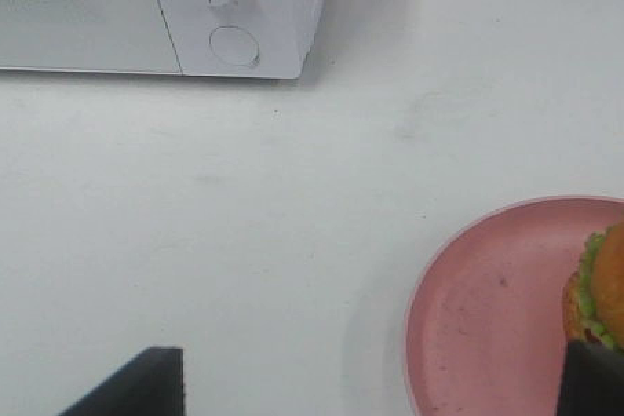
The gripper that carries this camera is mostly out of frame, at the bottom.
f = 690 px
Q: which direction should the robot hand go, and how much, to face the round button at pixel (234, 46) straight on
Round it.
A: For a straight-on approach to the round button at pixel (234, 46), shift the end effector 9 cm to the left and 1 cm up.
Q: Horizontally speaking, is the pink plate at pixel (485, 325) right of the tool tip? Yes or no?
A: yes
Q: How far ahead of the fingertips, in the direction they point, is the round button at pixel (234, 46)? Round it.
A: For the fingertips to be even with the round button at pixel (234, 46), the arm must advance 42 cm.
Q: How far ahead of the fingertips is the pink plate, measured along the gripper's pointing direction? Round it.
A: Measured along the approach axis, the fingertips are short of the pink plate by 24 cm.
